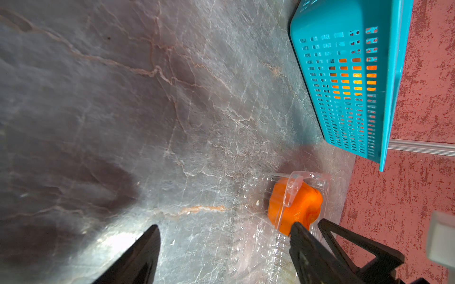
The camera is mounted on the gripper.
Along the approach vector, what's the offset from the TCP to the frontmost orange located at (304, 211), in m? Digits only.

0.079

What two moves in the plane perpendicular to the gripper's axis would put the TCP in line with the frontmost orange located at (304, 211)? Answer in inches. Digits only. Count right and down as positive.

(3.9, 3.0)

